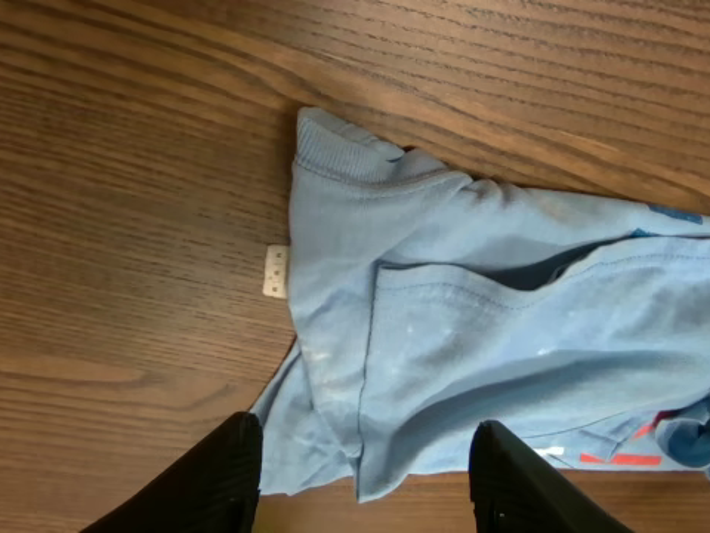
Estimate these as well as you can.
Does hugging the left side of the frame give less or more clearance from the garment near (590, 319) than hugging the right side? More.
Hit the garment near (590, 319) sideways toward the nearest side edge of the frame. Which way is that, left or right? Right.
